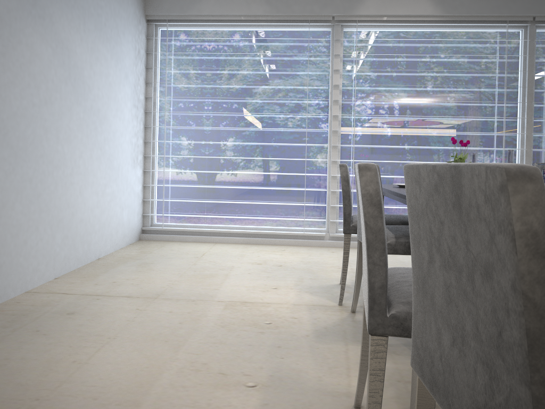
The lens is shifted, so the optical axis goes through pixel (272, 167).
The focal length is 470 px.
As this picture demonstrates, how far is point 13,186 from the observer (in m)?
2.49

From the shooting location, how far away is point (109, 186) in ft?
12.2

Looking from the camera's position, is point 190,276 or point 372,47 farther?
point 372,47

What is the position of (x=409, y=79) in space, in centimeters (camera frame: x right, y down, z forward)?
(128, -82, 440)

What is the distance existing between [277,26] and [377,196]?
3681mm

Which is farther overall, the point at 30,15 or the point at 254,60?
the point at 254,60

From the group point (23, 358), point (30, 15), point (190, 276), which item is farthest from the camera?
point (190, 276)

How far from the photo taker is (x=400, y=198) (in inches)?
90.9

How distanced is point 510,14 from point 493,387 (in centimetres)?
437

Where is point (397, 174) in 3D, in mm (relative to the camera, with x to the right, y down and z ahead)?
(1173, 70, 4421)

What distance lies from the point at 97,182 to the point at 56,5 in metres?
1.27

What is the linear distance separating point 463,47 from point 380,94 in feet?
2.87

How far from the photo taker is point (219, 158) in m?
4.54

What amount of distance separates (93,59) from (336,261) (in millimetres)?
2355

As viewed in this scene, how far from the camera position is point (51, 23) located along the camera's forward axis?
111 inches

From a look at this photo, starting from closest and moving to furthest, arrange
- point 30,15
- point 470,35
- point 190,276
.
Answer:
point 30,15 < point 190,276 < point 470,35

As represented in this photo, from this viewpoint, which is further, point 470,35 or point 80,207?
point 470,35

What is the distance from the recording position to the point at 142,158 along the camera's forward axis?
4449mm

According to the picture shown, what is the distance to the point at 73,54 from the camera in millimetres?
3092

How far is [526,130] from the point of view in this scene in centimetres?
426

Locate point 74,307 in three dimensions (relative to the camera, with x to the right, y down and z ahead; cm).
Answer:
(-100, 71, 238)

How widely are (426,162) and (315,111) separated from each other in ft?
3.66

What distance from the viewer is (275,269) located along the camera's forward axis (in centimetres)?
335
